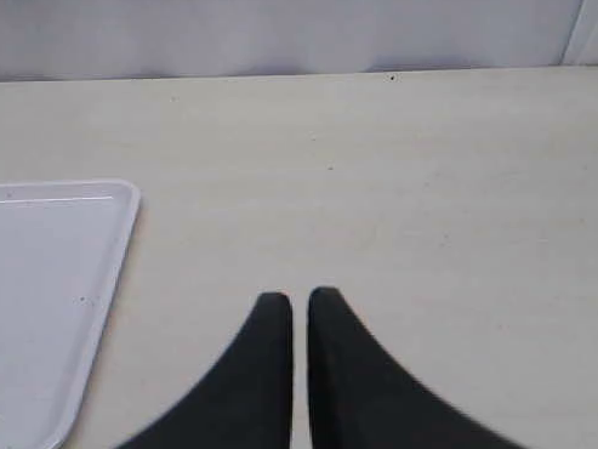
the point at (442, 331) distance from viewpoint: 39.2 centimetres
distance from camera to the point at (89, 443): 32.6 centimetres
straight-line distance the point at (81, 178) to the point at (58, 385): 23.1 centimetres
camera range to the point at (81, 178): 53.5 centimetres
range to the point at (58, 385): 35.7 centimetres
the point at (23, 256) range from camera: 45.0 centimetres
